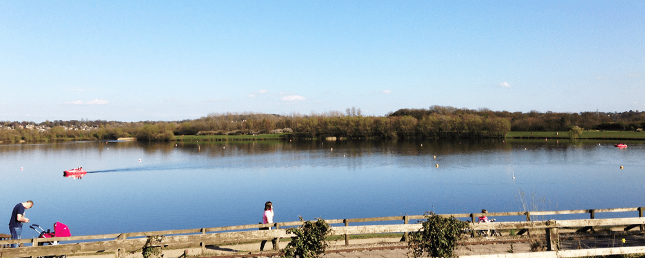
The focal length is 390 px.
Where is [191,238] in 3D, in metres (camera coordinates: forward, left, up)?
(6.77, 2.25, -1.88)

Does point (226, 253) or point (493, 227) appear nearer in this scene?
point (493, 227)

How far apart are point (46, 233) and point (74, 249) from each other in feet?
24.9

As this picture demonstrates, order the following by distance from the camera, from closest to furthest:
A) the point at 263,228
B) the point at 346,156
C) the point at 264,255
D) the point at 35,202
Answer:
the point at 264,255 < the point at 263,228 < the point at 35,202 < the point at 346,156

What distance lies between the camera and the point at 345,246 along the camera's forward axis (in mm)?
11609

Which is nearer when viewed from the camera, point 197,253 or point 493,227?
point 493,227

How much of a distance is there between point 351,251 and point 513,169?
142 ft

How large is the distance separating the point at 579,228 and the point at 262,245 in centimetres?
1049

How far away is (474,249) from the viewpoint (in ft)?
36.2

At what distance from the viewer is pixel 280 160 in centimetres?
6669

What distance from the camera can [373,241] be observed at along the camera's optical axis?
510 inches

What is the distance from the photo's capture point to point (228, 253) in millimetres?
11578

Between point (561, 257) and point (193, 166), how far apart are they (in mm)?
60644

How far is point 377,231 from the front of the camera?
22.7ft

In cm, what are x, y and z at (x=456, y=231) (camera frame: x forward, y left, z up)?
(672, -229, -176)

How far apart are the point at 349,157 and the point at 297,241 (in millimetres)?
63504

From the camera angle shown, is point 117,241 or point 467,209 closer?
point 117,241

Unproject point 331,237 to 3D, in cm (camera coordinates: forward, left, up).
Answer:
(1319, -31, -365)

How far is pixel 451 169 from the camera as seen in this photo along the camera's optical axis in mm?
49188

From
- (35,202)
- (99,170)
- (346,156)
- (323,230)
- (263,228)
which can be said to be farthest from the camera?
(346,156)

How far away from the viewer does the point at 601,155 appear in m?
63.5

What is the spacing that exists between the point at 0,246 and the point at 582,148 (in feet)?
296

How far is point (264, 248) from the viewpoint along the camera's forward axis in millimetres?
12492
